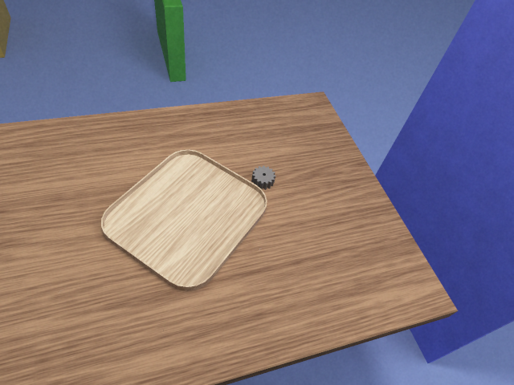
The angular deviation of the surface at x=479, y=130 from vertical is 0°.
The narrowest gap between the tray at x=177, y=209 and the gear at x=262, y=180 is 5 millimeters.
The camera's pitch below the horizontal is 52°.
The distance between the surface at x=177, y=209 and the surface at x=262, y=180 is 149 millimeters.
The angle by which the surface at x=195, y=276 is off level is 0°.
